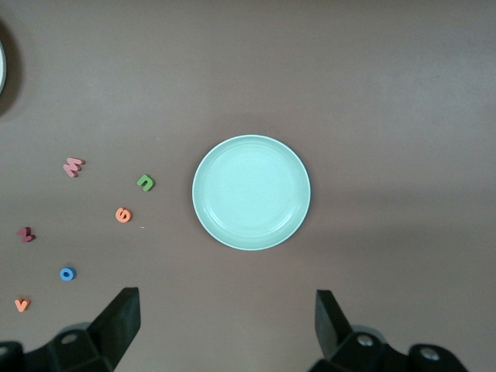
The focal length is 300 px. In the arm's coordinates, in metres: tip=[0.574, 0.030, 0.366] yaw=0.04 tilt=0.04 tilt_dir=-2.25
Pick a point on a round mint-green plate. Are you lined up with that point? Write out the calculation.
Round mint-green plate: pixel (250, 182)
Where the gripper would land: (247, 190)
Gap right in the picture ≈ 0.006 m
Gap up in the picture ≈ 0.014 m
Picture right, in the arm's axes = (cos(yaw), sin(yaw)) = (cos(0.04), sin(0.04)) = (0.999, 0.040)
Picture up, in the arm's axes = (-sin(yaw), cos(yaw)) = (-0.040, 0.999)
Move = gap right × picture right + gap up × picture up = 0.006 × (0.999, 0.040) + 0.014 × (-0.040, 0.999) = (0.005, 0.014) m
New position = tip + move = (0.574, 0.030) + (0.005, 0.014) = (0.579, 0.044) m
Distance to move = √(0.005² + 0.014²) = 0.015 m
Lined up (within 0.02 m)? 0.015 < 0.02, so yes
